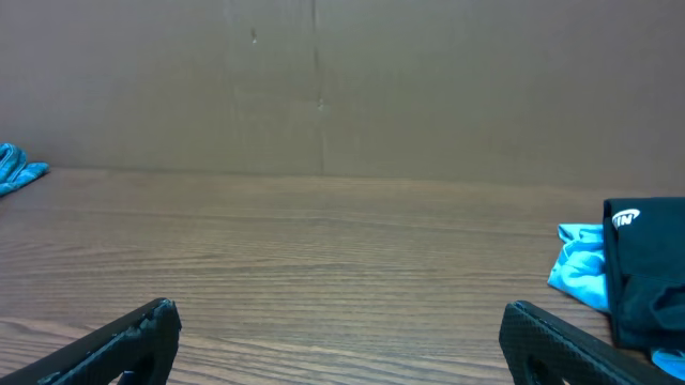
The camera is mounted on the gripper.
Should the TCP slide left or right to align with the white logo?
Answer: right
How far past the fingertips, in the pointing direction, is the white logo?
Answer: ~9.4 in
